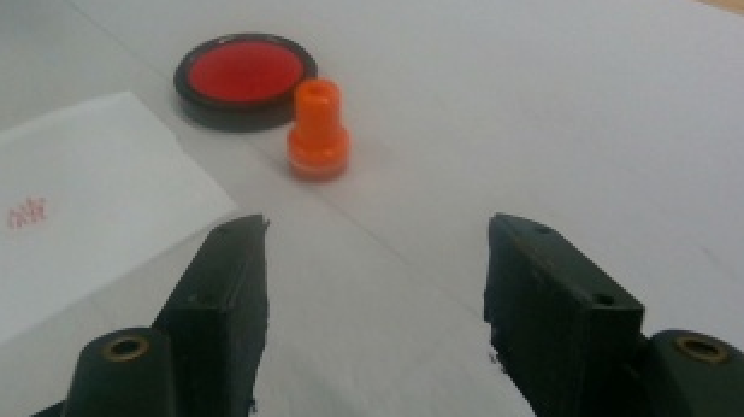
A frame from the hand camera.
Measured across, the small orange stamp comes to 2.1 centimeters.
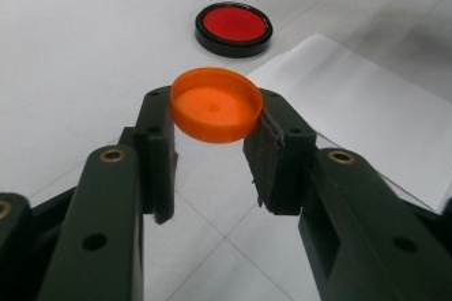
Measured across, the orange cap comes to 3.2 centimeters.
